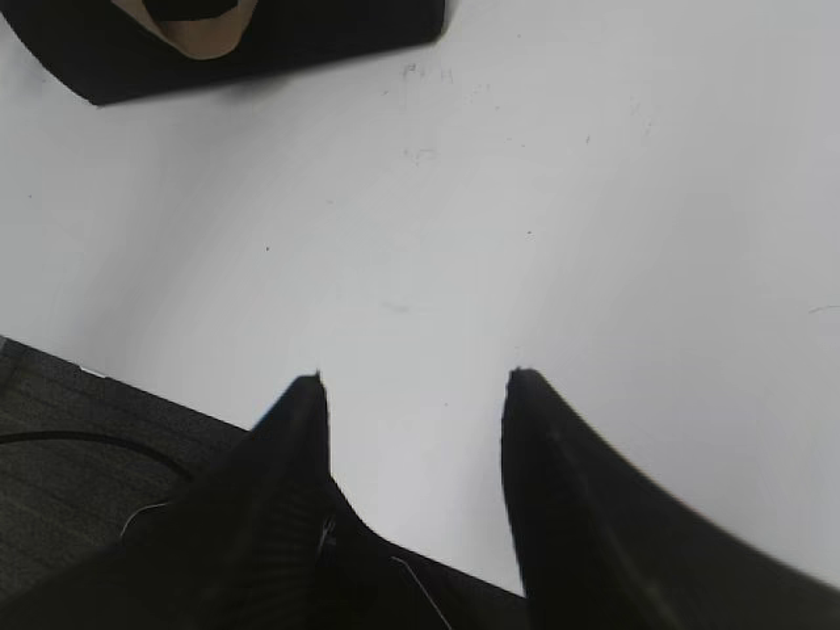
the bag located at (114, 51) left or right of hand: left
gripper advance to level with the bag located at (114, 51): 12.9 inches
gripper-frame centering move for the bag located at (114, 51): left 7.0 inches / up 1.7 inches
